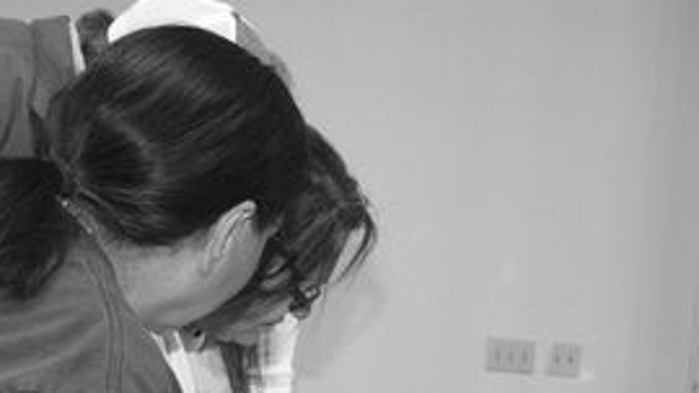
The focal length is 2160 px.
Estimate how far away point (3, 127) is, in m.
2.301
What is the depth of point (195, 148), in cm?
168.2
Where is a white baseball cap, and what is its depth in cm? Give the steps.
Position in the image: (195, 16)
Edge pixels: (128, 6), (286, 68)
Size in pixels = sqrt((286 - 128)^2 + (68 - 6)^2) = 170 px
True size ≈ 18.2 cm
Depth = focal length * true size / size in pixels = 2160 * 18.2 / 170 = 231.2 cm
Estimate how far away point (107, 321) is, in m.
1.599
